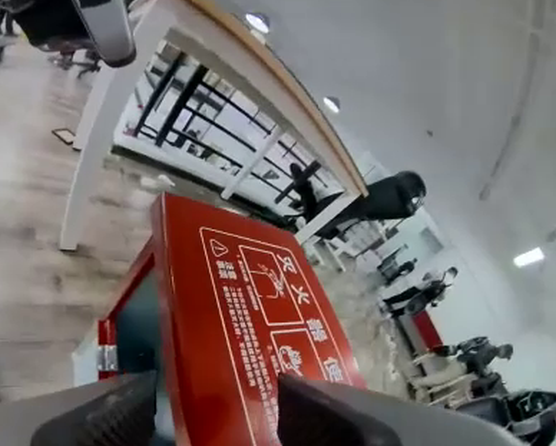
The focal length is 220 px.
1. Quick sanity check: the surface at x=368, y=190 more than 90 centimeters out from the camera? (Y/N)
Y
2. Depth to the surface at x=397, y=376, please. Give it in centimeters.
about 239.2 centimeters
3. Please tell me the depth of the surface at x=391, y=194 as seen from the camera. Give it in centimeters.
about 134.4 centimeters
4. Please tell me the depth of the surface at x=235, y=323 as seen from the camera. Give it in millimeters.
about 139 millimeters
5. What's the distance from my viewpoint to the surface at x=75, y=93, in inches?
about 48.2 inches
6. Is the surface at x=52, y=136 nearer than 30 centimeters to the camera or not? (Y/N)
N
